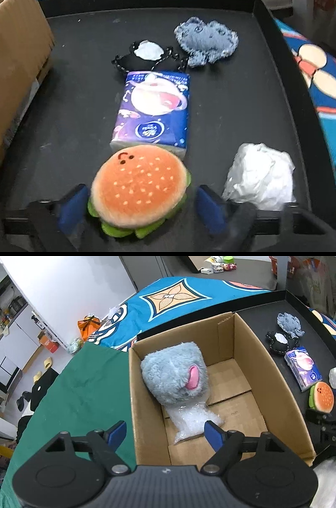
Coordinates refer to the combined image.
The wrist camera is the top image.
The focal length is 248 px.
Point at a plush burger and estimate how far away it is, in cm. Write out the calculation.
Pixel: (138, 187)
Edges: (99, 220), (177, 156)
Size in the image = √((177 - 99)² + (220 - 156)²) = 101 px
Physical size ≈ 5.2 cm
Distance = focal length · physical size / size in the image = 248 · 5.2 / 101 = 12.8 cm
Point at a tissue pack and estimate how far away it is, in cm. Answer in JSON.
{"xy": [153, 113], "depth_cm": 17.3}
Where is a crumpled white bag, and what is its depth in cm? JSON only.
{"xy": [260, 176], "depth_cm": 13.2}
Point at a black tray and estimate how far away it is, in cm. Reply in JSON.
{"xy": [234, 116], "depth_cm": 19.3}
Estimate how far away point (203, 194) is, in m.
0.117
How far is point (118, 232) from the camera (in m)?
0.117
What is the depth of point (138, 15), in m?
0.299
